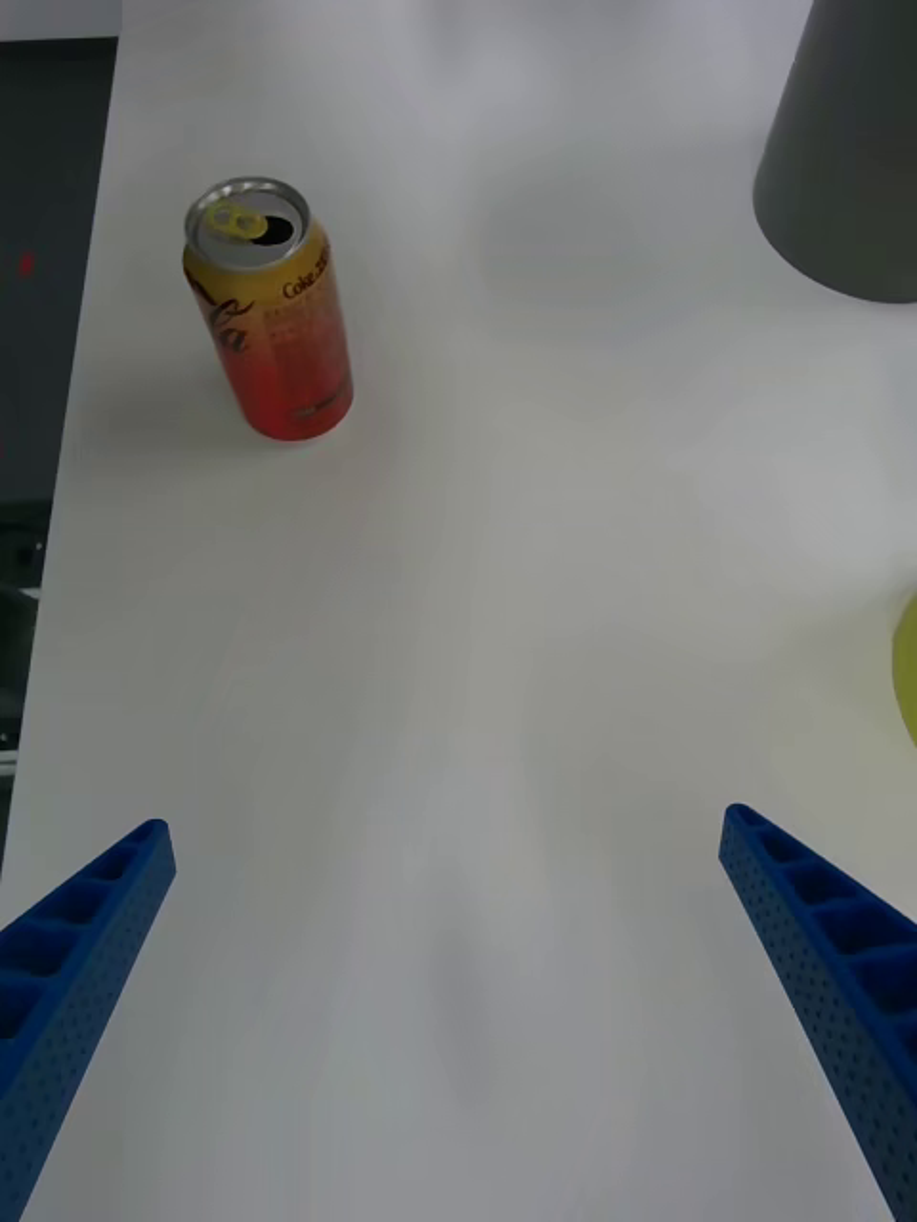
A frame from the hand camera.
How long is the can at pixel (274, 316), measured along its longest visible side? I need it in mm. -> 130 mm
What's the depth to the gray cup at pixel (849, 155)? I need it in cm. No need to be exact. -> 41 cm
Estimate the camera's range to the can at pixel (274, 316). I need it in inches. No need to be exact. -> 13 in
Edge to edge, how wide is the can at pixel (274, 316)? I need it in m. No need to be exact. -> 0.06 m
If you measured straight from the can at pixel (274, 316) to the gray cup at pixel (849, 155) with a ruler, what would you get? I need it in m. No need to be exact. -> 0.33 m
